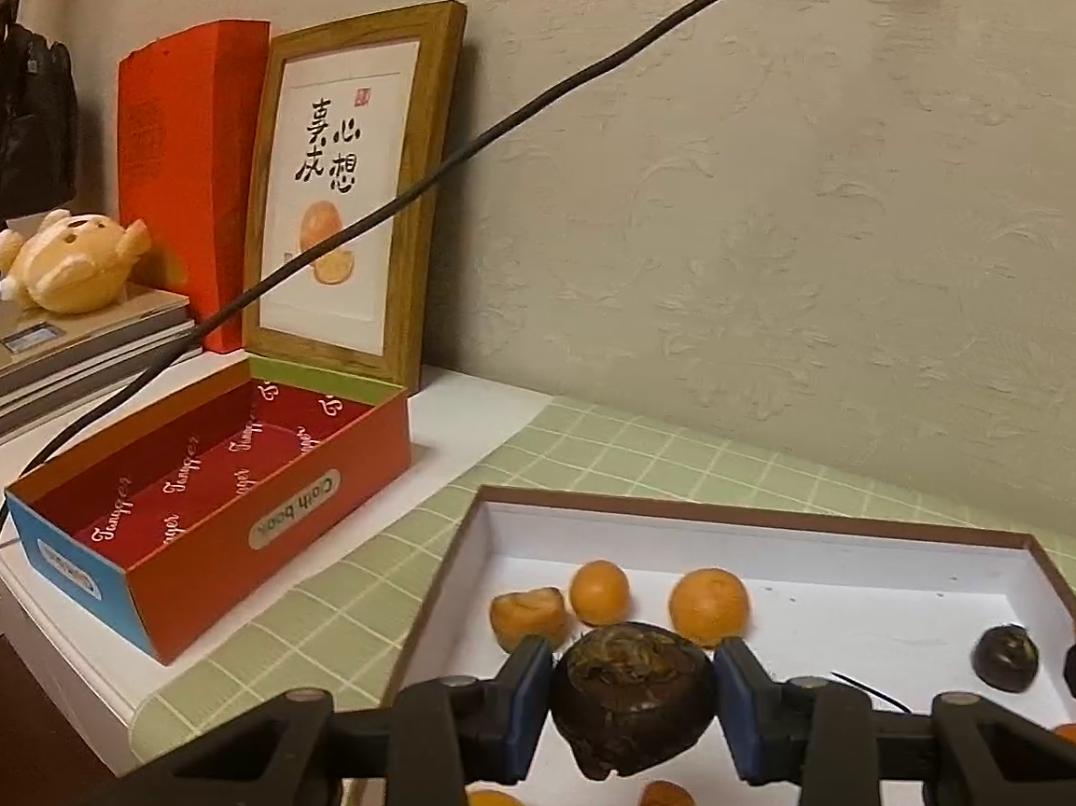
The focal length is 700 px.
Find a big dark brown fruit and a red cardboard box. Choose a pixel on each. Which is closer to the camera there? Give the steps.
Big dark brown fruit: at (634, 690), depth ~ 13.4 cm
Red cardboard box: at (157, 521), depth ~ 37.5 cm
Compare the depths: 13.4 < 37.5
Closer to the camera: big dark brown fruit
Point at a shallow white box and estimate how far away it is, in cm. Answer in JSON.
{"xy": [877, 602], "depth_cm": 37.4}
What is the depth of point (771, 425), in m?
0.544
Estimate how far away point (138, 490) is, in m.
0.394
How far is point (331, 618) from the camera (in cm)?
32.5
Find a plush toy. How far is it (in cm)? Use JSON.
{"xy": [74, 265], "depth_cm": 50.5}
